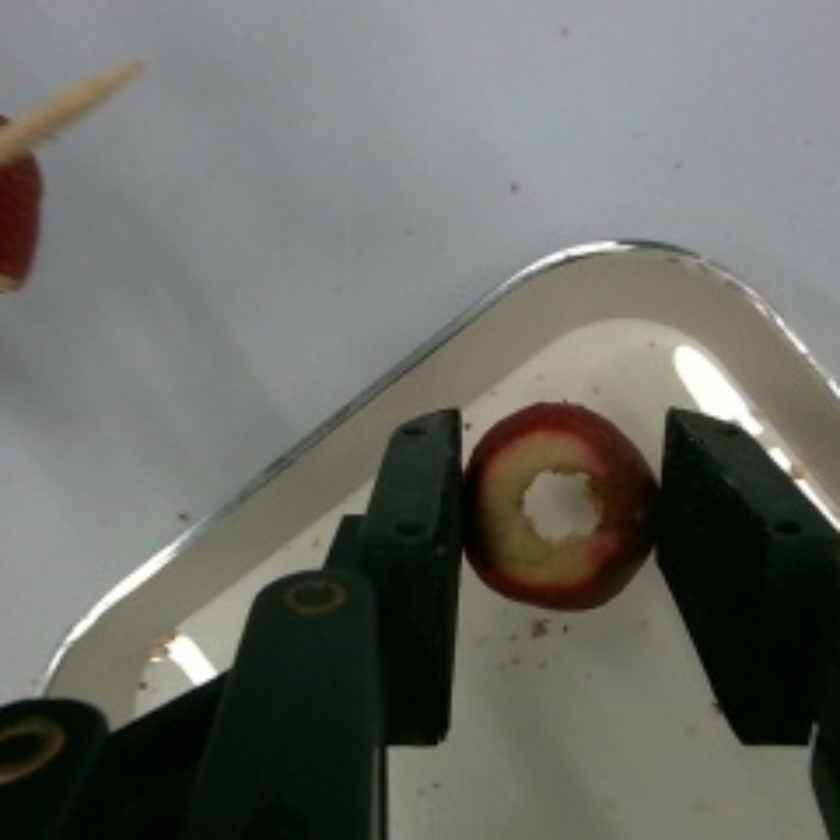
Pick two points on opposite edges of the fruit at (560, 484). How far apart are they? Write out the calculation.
Physical size ≈ 2.5 cm
Edges: (560, 404), (560, 607)
Size in the image = 607 - 404 = 203 px
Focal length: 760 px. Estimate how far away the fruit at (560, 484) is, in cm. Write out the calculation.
Depth = focal length * physical size / size in the image = 760 * 2.5 / 203 = 9.4 cm
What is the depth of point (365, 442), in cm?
13.7
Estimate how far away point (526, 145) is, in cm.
14.6
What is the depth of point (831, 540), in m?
0.070
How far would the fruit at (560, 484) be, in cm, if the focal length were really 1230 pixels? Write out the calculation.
Depth = focal length * physical size / size in the image = 1230 * 2.5 / 203 = 15.1 cm
